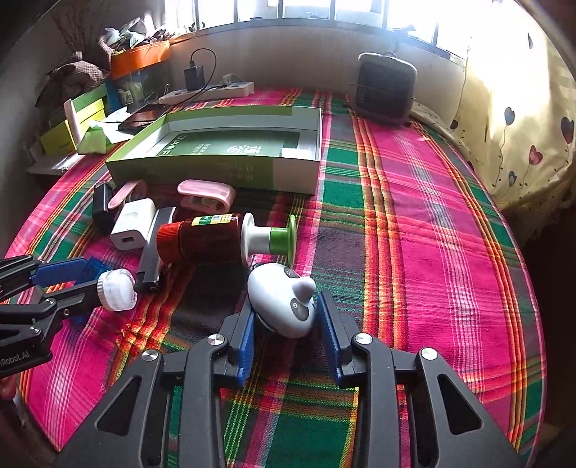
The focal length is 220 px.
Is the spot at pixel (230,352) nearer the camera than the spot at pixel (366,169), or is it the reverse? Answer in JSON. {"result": "spot at pixel (230,352)"}
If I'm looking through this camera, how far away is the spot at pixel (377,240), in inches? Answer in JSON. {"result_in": 6.3}
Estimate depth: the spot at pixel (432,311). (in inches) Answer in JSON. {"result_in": 4.7}
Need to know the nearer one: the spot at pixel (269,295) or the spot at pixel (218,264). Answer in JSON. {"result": "spot at pixel (269,295)"}
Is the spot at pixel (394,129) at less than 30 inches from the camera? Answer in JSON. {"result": true}
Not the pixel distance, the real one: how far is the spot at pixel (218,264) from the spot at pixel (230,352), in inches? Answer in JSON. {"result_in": 3.1}
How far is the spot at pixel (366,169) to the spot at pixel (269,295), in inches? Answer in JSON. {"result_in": 7.4}
